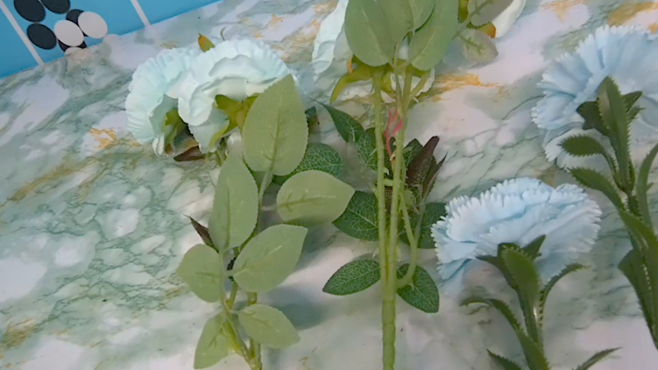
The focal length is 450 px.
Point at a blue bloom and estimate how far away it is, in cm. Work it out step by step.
Location: (521, 209)
Endpoints: (432, 235), (599, 222)
Apparent span = √((599 − 432)² + (235 − 222)²) = 168 px
Actual span ≈ 7.0 cm
Depth = focal length × actual span / apparent span = 450 × 7.0 / 168 = 18.8 cm
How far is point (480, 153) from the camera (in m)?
0.276
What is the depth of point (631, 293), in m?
0.215
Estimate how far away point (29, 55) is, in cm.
45.2
